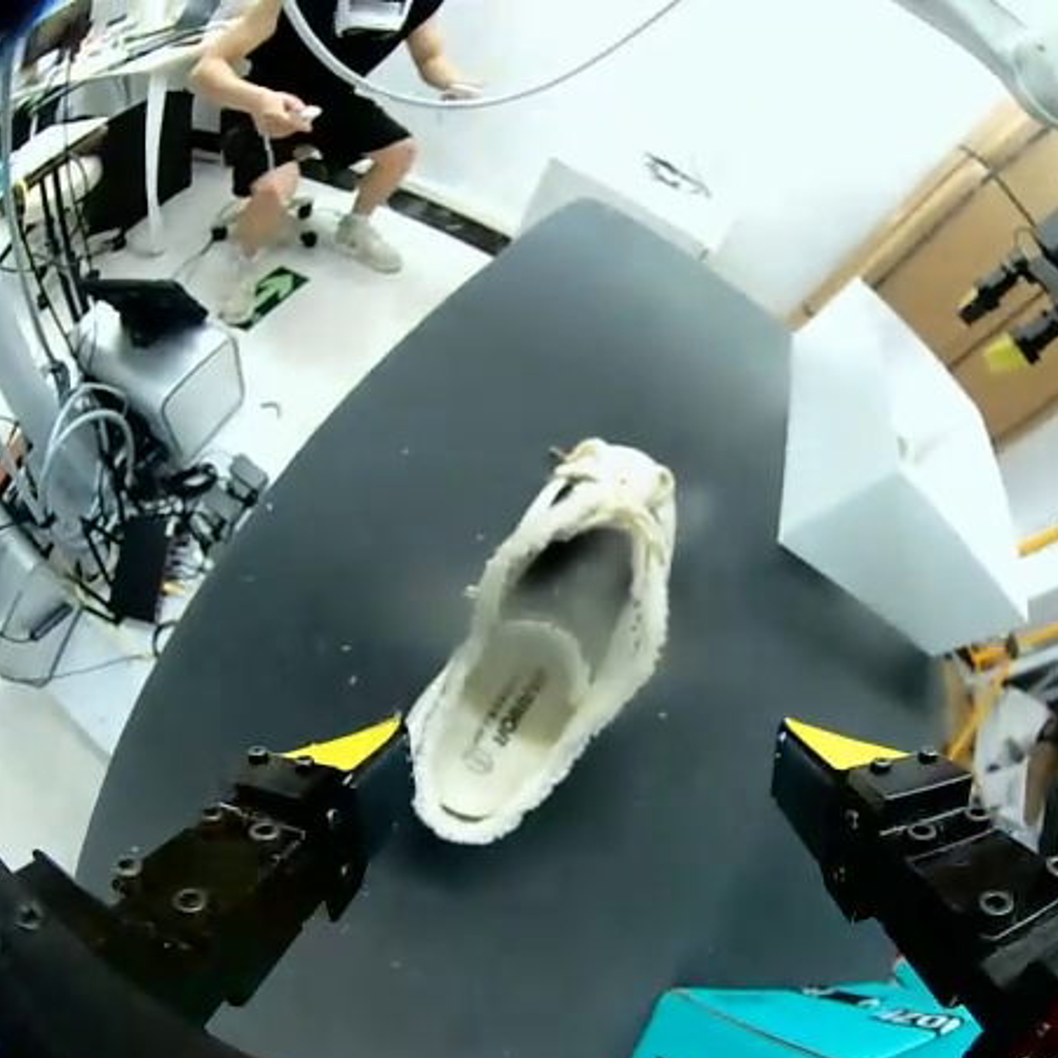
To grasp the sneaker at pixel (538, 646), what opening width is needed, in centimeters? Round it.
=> roughly 8 cm
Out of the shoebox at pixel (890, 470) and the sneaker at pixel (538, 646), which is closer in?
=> The sneaker, by the look of it.
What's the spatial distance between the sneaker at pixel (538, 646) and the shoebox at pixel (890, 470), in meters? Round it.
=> approx 0.29 m
